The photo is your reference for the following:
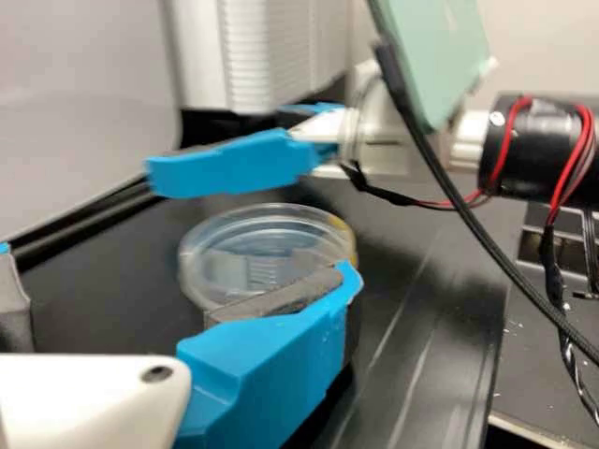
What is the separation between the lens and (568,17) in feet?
1.78

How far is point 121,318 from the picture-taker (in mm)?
208

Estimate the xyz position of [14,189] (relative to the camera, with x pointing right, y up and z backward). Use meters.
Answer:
(-0.171, 0.019, -0.256)

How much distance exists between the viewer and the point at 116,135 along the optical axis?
12.58 inches

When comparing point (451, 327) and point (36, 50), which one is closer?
point (451, 327)

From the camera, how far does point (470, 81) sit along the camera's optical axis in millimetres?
212

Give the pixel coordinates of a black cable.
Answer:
(468, 215)

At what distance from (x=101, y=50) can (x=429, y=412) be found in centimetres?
29.8

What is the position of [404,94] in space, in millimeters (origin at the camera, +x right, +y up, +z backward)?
(38, 44, -147)

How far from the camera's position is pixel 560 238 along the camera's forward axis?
0.48m

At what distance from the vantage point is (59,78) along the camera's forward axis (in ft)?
0.88

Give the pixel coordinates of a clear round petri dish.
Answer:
[267,245]

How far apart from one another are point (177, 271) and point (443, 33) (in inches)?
7.21

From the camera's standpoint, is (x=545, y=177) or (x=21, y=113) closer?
(x=545, y=177)

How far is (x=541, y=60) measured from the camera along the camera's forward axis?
58.2cm

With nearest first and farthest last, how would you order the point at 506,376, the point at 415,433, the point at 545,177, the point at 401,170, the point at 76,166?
the point at 415,433 → the point at 545,177 → the point at 401,170 → the point at 76,166 → the point at 506,376

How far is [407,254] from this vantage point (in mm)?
258

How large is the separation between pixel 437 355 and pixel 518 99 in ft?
0.42

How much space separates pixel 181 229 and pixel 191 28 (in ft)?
0.61
